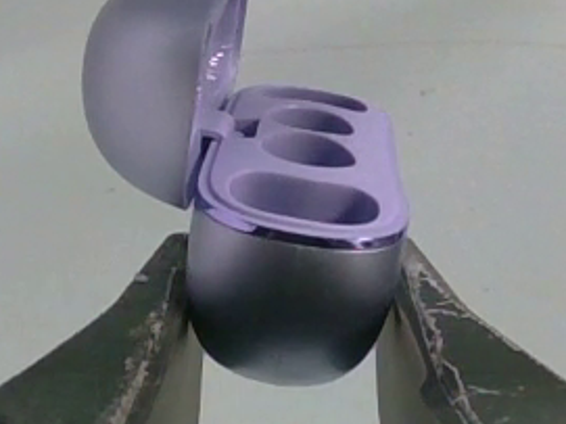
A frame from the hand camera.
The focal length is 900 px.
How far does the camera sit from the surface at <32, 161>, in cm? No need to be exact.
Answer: Around 47 centimeters.
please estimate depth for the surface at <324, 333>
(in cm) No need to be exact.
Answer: Around 10 centimeters.
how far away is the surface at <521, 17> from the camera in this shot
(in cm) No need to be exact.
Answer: Around 48 centimeters.
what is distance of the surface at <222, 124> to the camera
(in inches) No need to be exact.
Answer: Around 5 inches.
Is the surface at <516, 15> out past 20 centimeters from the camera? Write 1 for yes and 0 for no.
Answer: 1
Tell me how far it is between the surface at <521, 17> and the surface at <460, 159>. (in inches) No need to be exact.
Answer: Around 4 inches.
